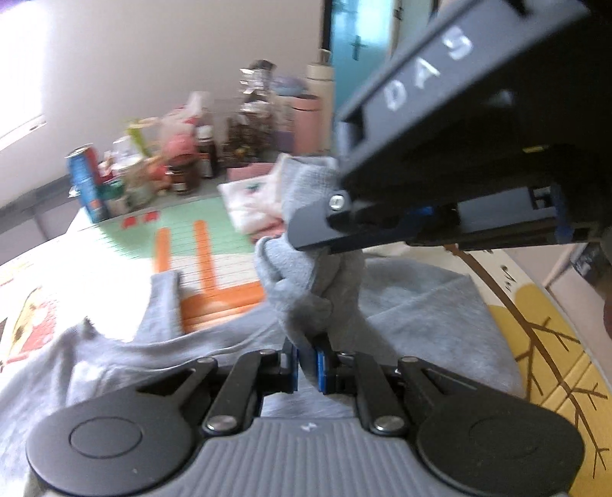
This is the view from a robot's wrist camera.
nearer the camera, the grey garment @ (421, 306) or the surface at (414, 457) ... the surface at (414, 457)
